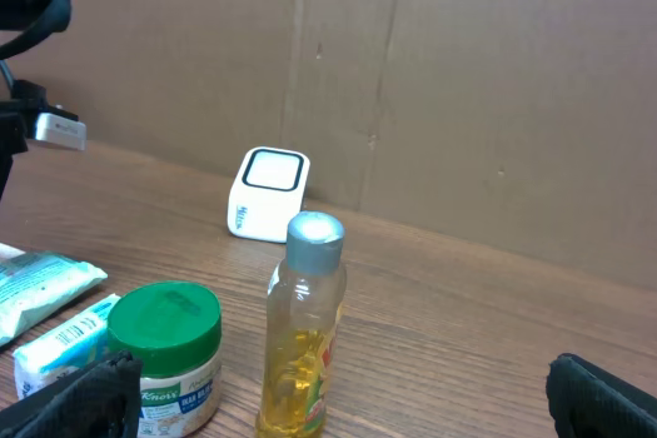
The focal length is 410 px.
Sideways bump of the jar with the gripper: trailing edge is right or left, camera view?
right
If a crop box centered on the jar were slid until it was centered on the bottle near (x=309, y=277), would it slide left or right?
right
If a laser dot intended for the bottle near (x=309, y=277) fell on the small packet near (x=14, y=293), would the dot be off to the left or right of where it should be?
left
